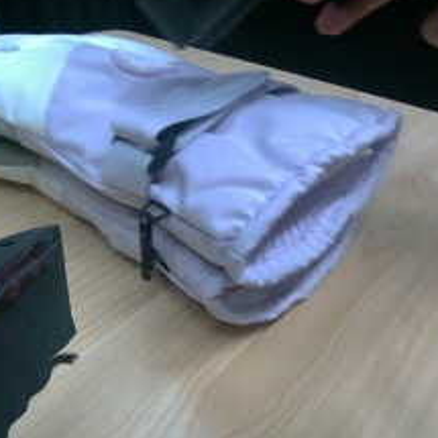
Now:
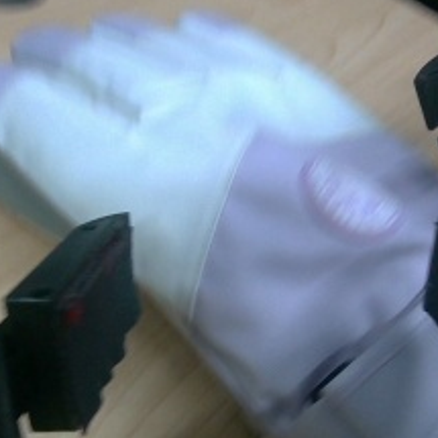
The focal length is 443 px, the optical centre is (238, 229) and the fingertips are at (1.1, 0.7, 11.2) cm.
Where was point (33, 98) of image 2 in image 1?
out of view
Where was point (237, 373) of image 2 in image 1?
[72, 157]
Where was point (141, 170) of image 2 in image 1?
[12, 68]
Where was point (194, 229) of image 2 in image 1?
[44, 84]
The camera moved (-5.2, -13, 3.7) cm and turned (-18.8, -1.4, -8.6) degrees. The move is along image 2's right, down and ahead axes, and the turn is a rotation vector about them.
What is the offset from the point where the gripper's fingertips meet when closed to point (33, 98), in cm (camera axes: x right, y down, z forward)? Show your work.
In image 1: out of view, so can't triangulate
Estimated depth ≈ 14.0 cm
Right of the camera = (x - centre x) * depth / focal length = (33 - 238) * 14.0 / 443 = -6.5 cm
Down from the camera = (y - centre y) * depth / focal length = (98 - 229) * 14.0 / 443 = -4.1 cm
Offset = (right, down, depth) - fingertips = (-6.5, -4.1, 14.0) - (1.1, 0.7, 11.2) = (-7.6, -4.8, 2.8) cm
Between the fingers? no
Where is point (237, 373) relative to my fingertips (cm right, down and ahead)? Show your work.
In image 1: (72, 157)
Lens distortion: small
Without the rotation = (72, 157) rotated by (18.8, 1.4, 8.6) degrees = (90, -33)
Shift in y = -33 - 373 = -406 px
Pixels from centre = -33 - 229 = -262 px
Depth = (focal length * move down - pixels from centre * move ahead) / shift = (443 * (-13) - (-262) * 3.7) / (-406) = (-5759 - (-969.4)) / (-406) = -4789.6 / (-406) = 11.8 cm
Right of the camera = (x - centre x) * depth / focal length = (237 - 238) * 11.8 / 443 = 0.0 cm
Down from the camera = (y - centre y) * depth / focal length = (373 - 229) * 11.8 / 443 = 3.8 cm
Offset = (right, down, depth) - fingertips = (0.0, 3.8, 11.8) - (1.1, 0.7, 11.2) = (-1.1, 3.1, 0.6) cm
Between the fingers? no
